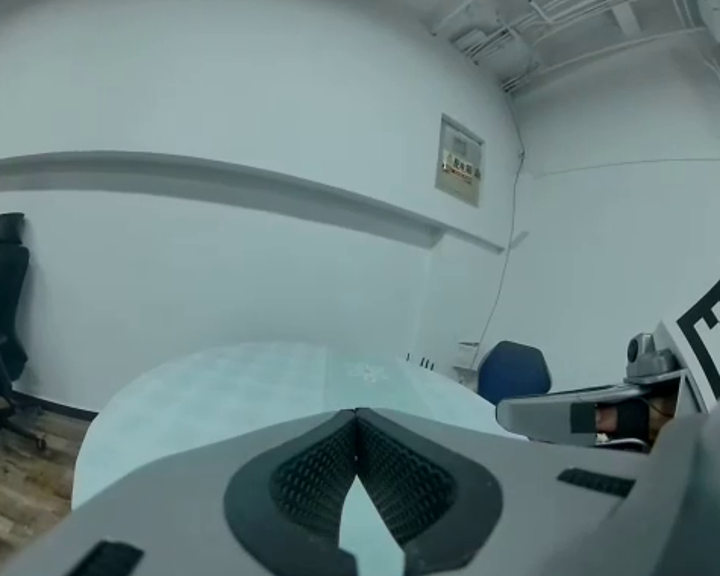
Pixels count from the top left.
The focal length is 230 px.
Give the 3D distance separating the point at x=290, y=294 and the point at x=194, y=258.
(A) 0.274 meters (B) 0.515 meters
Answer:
(B) 0.515 meters
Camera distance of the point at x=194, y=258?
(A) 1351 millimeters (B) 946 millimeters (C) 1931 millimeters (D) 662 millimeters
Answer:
(B) 946 millimeters
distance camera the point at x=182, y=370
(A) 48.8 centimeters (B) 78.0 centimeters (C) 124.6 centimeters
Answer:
(A) 48.8 centimeters
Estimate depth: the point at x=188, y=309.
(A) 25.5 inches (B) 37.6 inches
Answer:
(B) 37.6 inches
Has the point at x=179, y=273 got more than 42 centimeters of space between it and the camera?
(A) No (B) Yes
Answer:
(B) Yes
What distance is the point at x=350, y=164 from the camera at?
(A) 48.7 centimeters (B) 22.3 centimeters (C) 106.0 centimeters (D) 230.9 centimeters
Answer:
(C) 106.0 centimeters
